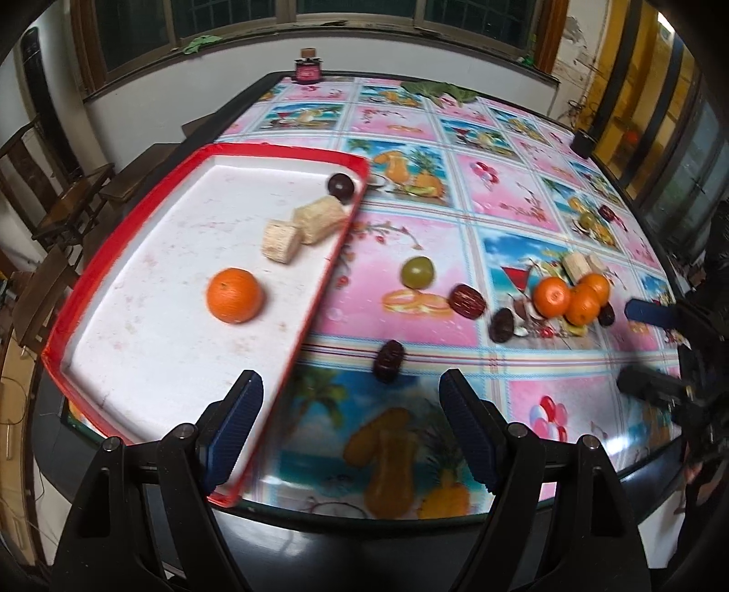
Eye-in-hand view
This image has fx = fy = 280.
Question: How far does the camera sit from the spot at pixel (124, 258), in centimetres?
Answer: 20.1 cm

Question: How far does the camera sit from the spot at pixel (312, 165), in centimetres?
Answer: 27.3 cm

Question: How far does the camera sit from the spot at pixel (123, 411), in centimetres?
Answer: 13.6 cm

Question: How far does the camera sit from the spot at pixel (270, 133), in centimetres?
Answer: 34.2 cm

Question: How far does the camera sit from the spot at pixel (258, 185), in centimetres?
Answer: 26.5 cm

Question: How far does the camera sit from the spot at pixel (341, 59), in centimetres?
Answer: 95.1 cm

